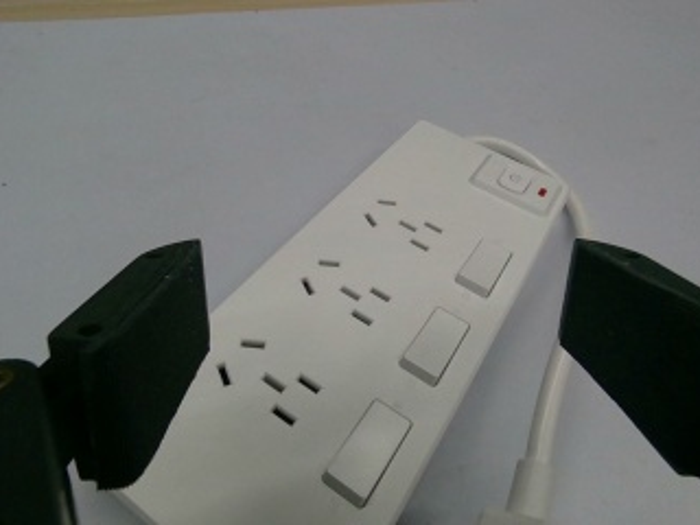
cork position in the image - no cork in this image
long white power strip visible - yes
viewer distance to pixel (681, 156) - 29.6 centimetres
